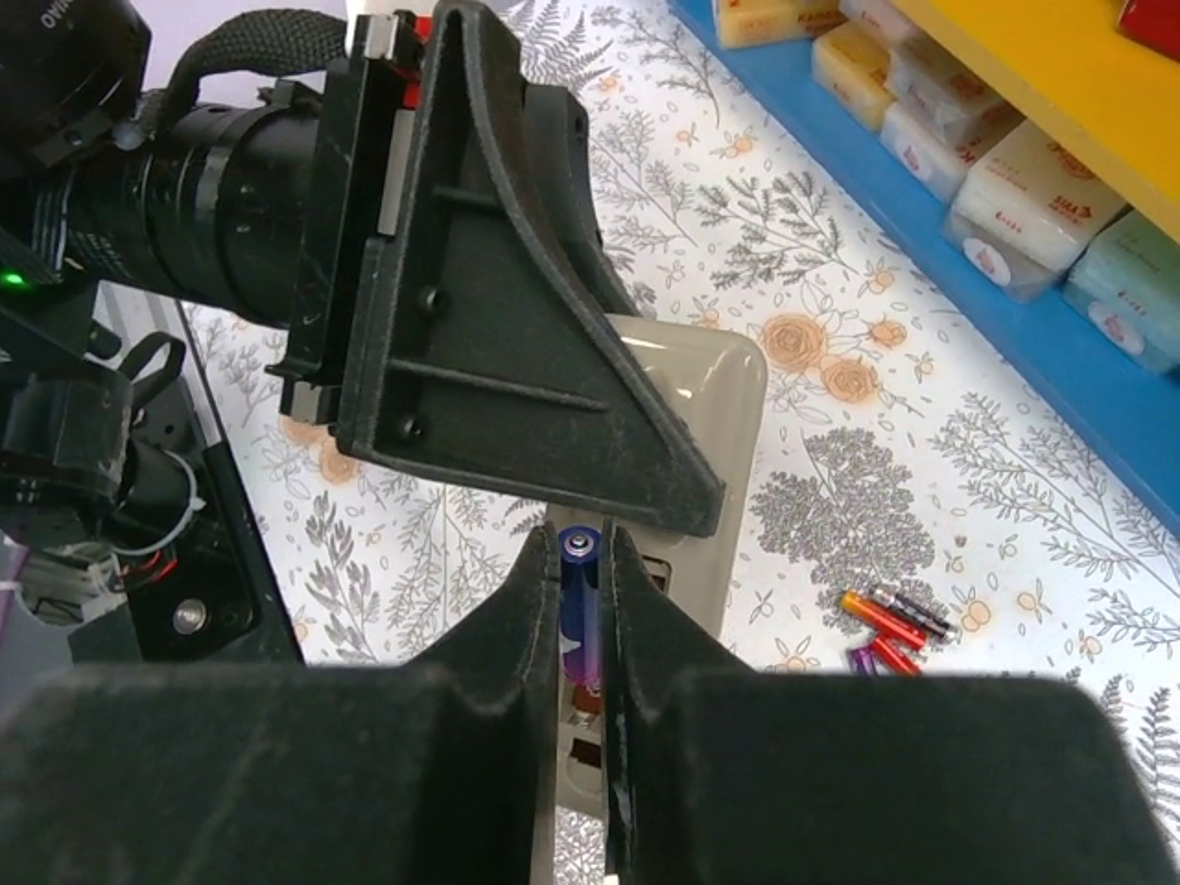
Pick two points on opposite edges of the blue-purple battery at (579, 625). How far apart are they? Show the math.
Real size: about 3.3 cm
Edges: (579, 526), (579, 684)
Size in pixels = 684 - 526 = 158 px
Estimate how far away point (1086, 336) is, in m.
0.394
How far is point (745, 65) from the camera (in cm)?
50.6
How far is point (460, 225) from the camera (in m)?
0.162
